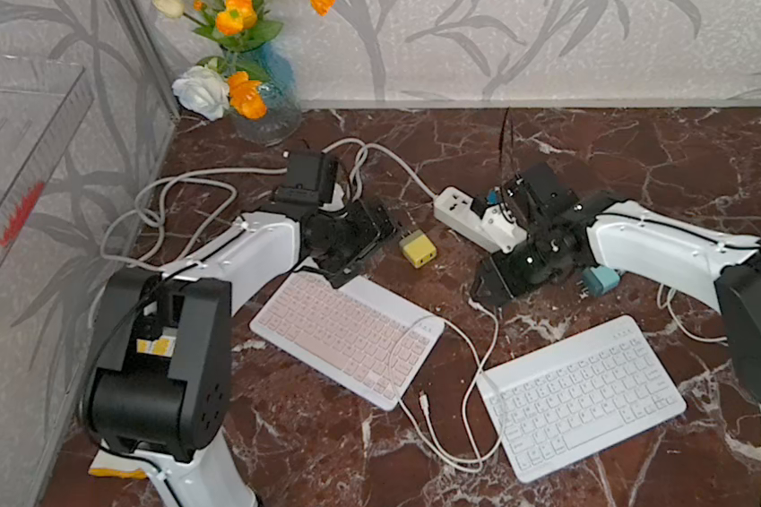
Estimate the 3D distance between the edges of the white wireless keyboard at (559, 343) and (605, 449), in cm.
14.7
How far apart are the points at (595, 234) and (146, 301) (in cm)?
42.4
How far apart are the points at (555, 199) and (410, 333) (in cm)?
31.1
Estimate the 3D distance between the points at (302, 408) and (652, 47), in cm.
83.3
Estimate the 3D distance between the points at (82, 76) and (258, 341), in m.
0.423
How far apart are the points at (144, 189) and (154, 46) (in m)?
0.248
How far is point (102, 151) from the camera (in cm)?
105.1
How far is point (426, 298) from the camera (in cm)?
98.5
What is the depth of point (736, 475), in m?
0.826
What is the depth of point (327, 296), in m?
0.976
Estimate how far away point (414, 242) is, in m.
1.021
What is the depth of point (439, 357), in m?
0.922
